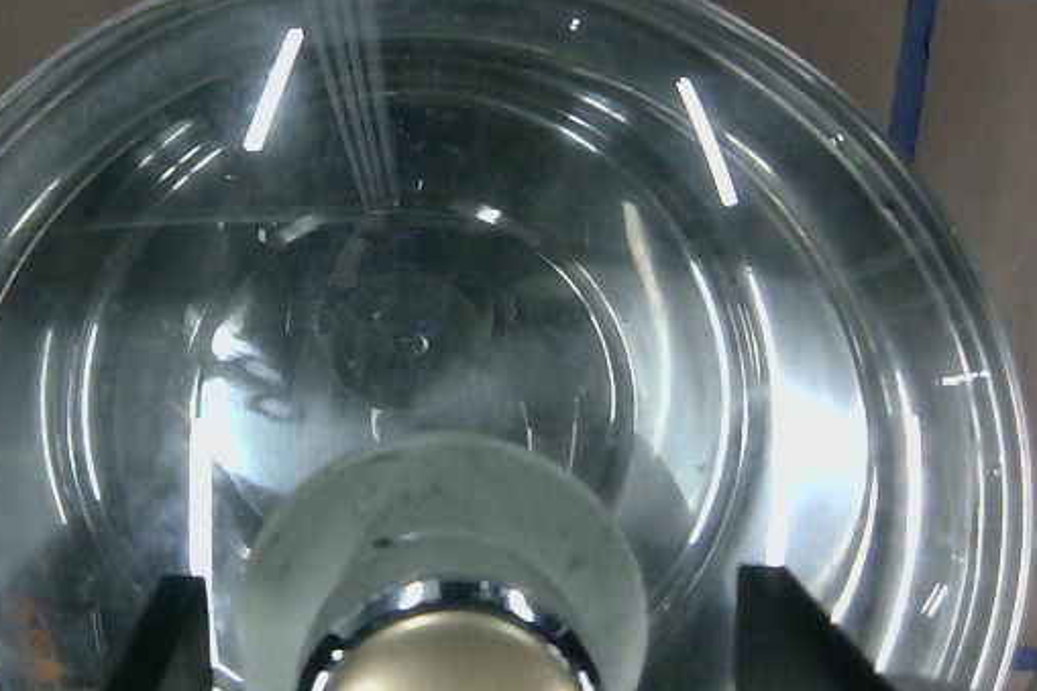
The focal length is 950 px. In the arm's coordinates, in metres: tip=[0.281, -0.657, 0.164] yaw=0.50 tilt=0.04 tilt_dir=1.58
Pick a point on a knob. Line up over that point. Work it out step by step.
Knob: pixel (445, 671)
Going straight down, the gripper lands at: (468, 598)
Error right in the picture ≈ -0.006 m
Error up in the picture ≈ 0.004 m
Picture right, in the arm's axes = (cos(yaw), sin(yaw)) = (cos(0.50), sin(0.50)) = (0.878, 0.479)
Picture up, in the arm's axes = (-sin(yaw), cos(yaw)) = (-0.479, 0.878)
Move = error right * picture right + error up * picture up = -0.006 * (0.878, 0.479) + 0.004 * (-0.479, 0.878) = (-0.007, 0.001) m
New position = tip + move = (0.281, -0.657) + (-0.007, 0.001) = (0.274, -0.656) m
Length of the move = sqrt((-0.007)^2 + 0.001^2) = 0.007 m
Lined up before moving (within 0.02 m)? 0.007 < 0.02, so yes
